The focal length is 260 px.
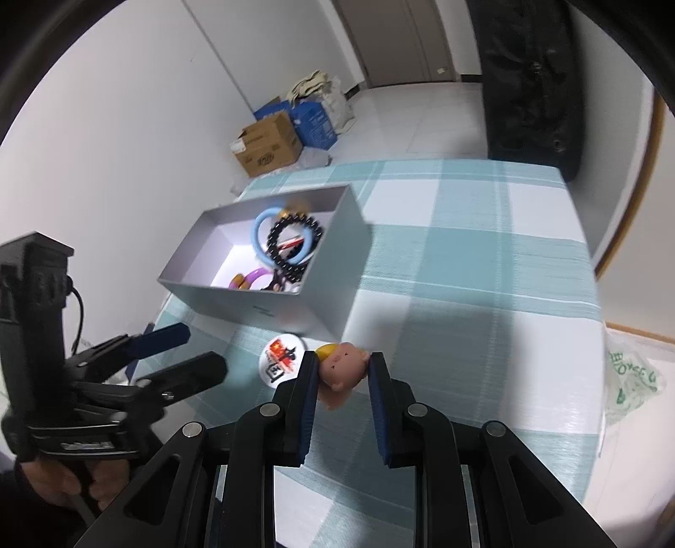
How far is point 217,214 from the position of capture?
249mm

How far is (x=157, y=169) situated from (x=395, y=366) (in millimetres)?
1131

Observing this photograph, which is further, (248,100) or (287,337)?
(248,100)

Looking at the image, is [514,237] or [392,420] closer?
[392,420]

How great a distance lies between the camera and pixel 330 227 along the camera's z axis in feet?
0.503

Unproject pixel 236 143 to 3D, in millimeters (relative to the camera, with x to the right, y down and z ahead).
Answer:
(-482, -664, 955)

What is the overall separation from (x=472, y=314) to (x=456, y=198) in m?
0.123

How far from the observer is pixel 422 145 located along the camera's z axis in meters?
1.046

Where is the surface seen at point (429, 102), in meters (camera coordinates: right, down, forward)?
(0.575, -1.291, 1.351)

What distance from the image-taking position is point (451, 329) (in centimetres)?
15.6

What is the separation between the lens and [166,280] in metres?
0.197

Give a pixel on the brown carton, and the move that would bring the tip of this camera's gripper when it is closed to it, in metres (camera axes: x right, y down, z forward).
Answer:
(267, 149), offset (-0.339, -0.667, 0.856)

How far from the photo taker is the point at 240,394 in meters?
0.180

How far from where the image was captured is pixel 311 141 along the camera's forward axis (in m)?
1.162

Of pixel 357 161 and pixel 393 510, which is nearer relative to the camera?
pixel 393 510

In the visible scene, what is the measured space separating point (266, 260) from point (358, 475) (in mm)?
183

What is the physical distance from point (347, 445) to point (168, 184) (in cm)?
114.2

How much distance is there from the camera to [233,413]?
0.172 meters
